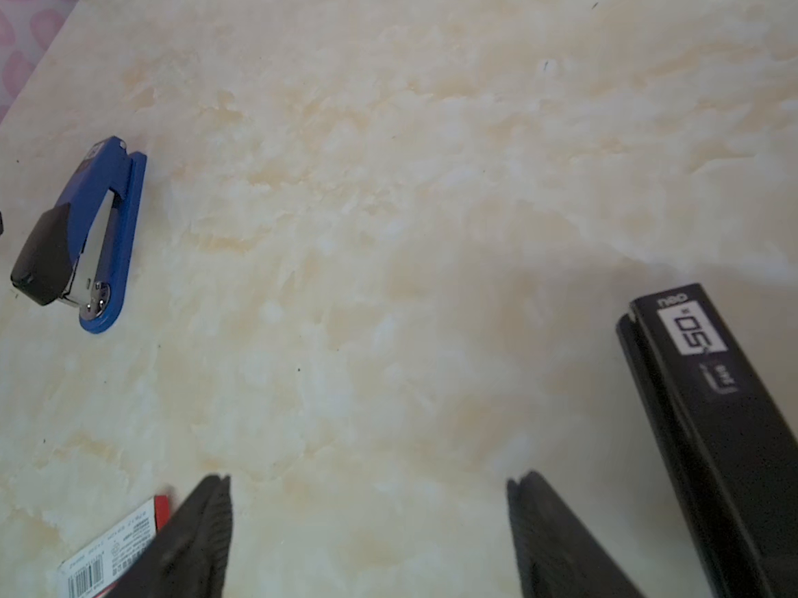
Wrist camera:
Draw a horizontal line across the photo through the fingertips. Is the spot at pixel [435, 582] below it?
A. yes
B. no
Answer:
A. yes
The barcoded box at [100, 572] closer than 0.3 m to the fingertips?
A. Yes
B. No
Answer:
A. Yes
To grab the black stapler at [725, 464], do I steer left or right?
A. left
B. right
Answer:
B. right
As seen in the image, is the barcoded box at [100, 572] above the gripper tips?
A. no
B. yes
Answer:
A. no
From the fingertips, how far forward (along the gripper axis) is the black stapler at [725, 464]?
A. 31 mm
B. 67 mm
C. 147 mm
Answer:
A. 31 mm
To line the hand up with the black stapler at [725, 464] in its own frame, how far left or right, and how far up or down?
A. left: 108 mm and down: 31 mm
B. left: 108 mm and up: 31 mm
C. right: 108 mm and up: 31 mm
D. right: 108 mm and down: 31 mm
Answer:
D. right: 108 mm and down: 31 mm
